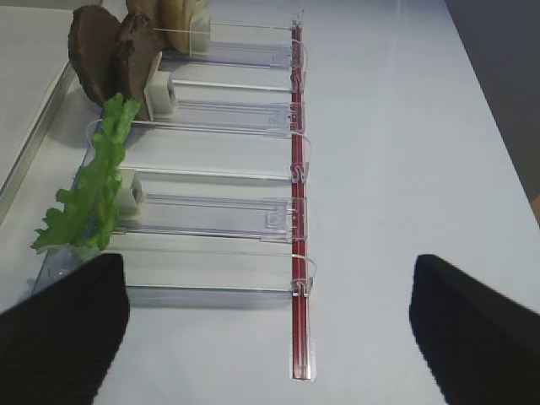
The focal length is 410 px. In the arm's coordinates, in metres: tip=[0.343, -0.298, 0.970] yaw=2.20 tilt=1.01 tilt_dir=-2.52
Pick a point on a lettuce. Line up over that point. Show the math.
Lettuce: at (94, 190)
Spot straight below the gripper: (267, 388)
Gap right in the image ~ -0.099 m
Gap up in the image ~ 0.088 m
Image right, in the arm's axes = (cos(yaw), sin(yaw)) = (cos(2.20), sin(2.20)) = (-0.589, 0.808)
Image up, in the arm's axes = (-sin(yaw), cos(yaw)) = (-0.808, -0.589)
Move = gap right * image right + gap up * image up = -0.099 * (-0.589, 0.808) + 0.088 * (-0.808, -0.589) = (-0.013, -0.132) m
Goal = tip + move = (0.343, -0.298) + (-0.013, -0.132) = (0.330, -0.430) m
Distance to move = sqrt((-0.013)**2 + (-0.132)**2) = 0.133 m
Already lined up (within 0.02 m)? 0.133 >= 0.02, so no
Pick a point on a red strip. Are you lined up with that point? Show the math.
Red strip: at (297, 212)
Spot straight below the gripper: (267, 388)
Gap right in the image ~ 0.025 m
Gap up in the image ~ 0.133 m
Image right, in the arm's axes = (cos(yaw), sin(yaw)) = (cos(2.20), sin(2.20)) = (-0.589, 0.808)
Image up, in the arm's axes = (-sin(yaw), cos(yaw)) = (-0.808, -0.589)
Move = gap right * image right + gap up * image up = 0.025 * (-0.589, 0.808) + 0.133 * (-0.808, -0.589) = (-0.122, -0.058) m
Goal = tip + move = (0.343, -0.298) + (-0.122, -0.058) = (0.221, -0.356) m
Distance to move = sqrt((-0.122)**2 + (-0.058)**2) = 0.135 m
Lined up (within 0.02 m)? 0.135 >= 0.02, so no
